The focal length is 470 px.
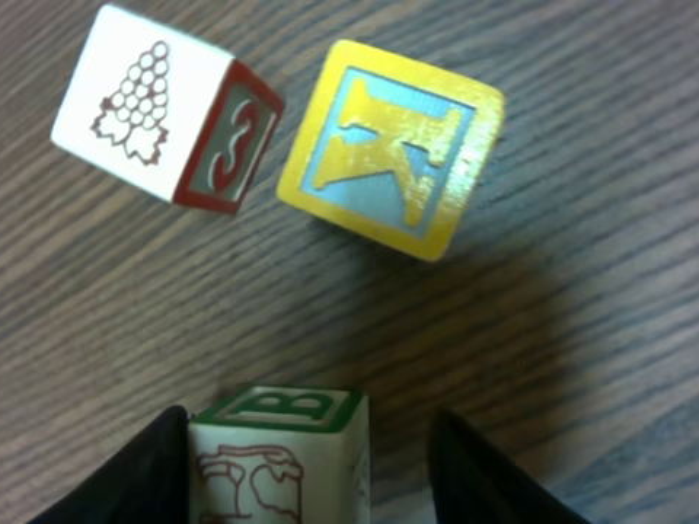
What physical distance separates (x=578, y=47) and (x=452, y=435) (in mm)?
84

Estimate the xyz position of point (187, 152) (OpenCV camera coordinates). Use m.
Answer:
(-0.030, -0.020, 0.086)

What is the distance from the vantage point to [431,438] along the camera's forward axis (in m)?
0.097

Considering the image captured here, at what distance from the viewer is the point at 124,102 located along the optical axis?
0.288ft

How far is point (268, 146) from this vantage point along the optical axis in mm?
114

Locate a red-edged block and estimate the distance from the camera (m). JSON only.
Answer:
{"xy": [162, 106], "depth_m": 0.086}

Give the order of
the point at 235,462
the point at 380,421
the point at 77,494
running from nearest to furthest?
the point at 77,494
the point at 235,462
the point at 380,421

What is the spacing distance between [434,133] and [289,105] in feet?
0.161

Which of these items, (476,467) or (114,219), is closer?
(476,467)

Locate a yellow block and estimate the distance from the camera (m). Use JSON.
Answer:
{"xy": [391, 146], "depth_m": 0.078}

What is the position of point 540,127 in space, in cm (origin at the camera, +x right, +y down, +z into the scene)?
(4.1, -2.9, 10.3)

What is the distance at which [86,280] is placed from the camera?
0.123 metres

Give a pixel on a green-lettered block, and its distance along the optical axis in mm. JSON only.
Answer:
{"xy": [278, 435], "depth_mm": 82}

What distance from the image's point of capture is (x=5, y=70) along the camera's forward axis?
0.128 meters

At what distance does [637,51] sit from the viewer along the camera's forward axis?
100 millimetres

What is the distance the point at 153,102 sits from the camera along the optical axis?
3.41 inches

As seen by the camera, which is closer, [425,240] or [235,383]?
[425,240]

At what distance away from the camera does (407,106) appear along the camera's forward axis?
0.078 metres

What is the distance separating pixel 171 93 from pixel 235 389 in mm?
70

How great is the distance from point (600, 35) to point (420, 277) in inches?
2.49
